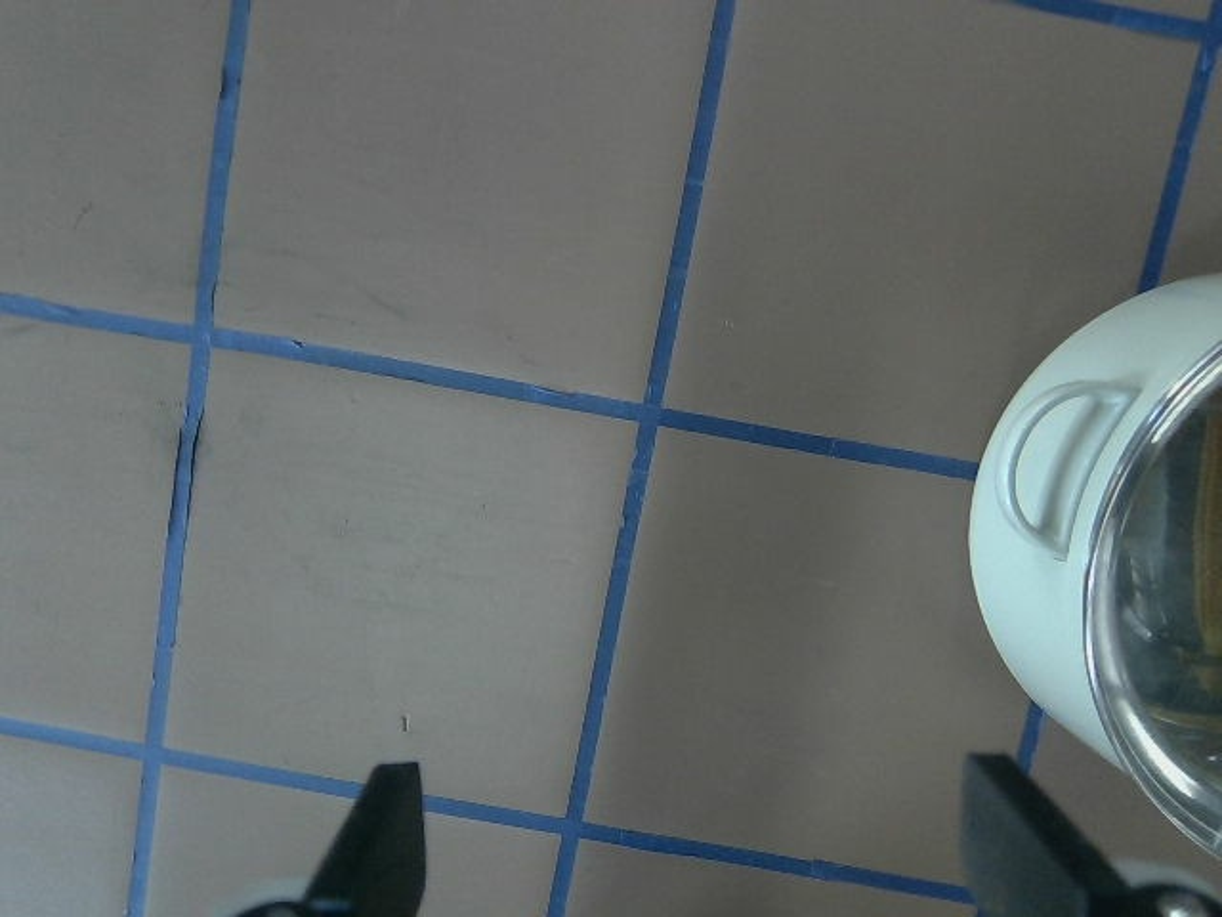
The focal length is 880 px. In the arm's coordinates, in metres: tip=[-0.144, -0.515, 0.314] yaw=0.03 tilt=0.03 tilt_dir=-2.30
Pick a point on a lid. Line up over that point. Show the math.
Lid: at (1156, 558)
Where the gripper would land: (650, 494)
Gap right in the picture: about 0.250 m
Gap up in the picture: about -0.028 m
Picture right, in the arm's axes = (cos(yaw), sin(yaw)) = (cos(0.03), sin(0.03)) = (1.000, 0.030)
Picture up, in the arm's axes = (-sin(yaw), cos(yaw)) = (-0.030, 1.000)
Move = gap right * picture right + gap up * picture up = 0.250 * (1.000, 0.030) + (-0.028) * (-0.030, 1.000) = (0.251, -0.021) m
Target = tip + move = (-0.144, -0.515) + (0.251, -0.021) = (0.107, -0.536) m
Length of the move = sqrt(0.251^2 + (-0.021)^2) = 0.252 m
Lined up already (within 0.02 m)? 0.252 >= 0.02, so no
